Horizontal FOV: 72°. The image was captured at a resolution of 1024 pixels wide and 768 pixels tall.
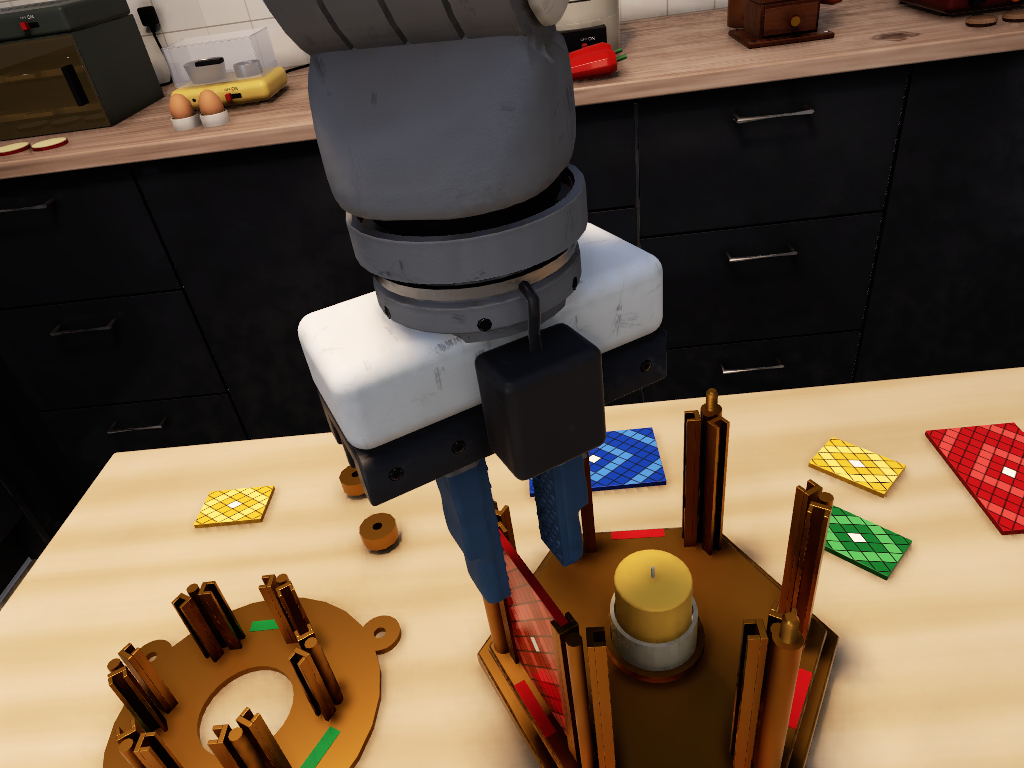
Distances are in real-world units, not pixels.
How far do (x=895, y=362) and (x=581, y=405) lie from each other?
1540mm

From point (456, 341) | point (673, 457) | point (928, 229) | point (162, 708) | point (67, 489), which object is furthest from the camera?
point (67, 489)

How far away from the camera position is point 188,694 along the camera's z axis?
394 mm

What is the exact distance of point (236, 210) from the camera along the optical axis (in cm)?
132.7

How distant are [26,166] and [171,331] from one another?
38.8 cm

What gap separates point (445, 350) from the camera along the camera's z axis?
0.648ft

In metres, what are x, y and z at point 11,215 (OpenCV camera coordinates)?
(-0.954, -0.321, 1.337)

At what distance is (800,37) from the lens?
124.4cm

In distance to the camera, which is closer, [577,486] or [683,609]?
[577,486]

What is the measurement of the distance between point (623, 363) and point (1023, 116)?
1.382 meters

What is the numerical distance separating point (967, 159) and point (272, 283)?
132.7cm

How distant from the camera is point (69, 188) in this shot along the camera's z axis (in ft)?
4.285

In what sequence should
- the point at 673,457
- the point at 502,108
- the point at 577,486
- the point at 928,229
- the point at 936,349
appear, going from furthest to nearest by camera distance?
the point at 936,349 > the point at 928,229 > the point at 673,457 > the point at 577,486 > the point at 502,108

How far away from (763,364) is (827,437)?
3.490 feet

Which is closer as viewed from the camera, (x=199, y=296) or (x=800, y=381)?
(x=199, y=296)

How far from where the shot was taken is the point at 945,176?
128.1cm

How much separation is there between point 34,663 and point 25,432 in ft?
4.935

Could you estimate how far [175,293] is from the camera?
143.0 centimetres

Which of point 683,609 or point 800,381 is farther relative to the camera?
point 800,381

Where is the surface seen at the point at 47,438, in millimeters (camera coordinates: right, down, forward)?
(-1107, 130, 1673)

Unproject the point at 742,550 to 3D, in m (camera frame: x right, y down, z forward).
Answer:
(0.142, 0.103, 0.434)

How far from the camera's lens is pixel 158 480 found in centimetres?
56.2

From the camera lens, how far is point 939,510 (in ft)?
1.444
